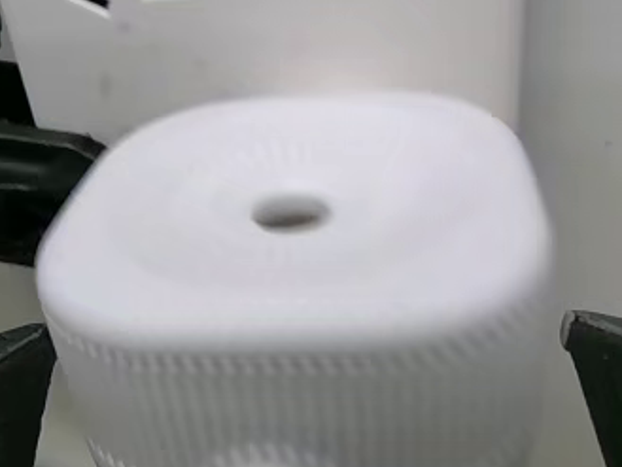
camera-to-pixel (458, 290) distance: 8 cm
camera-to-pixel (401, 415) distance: 8 cm
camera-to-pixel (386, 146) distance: 10 cm
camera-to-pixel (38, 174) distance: 12 cm
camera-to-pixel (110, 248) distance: 8 cm
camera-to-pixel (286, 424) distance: 7 cm
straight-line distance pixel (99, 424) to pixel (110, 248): 2 cm
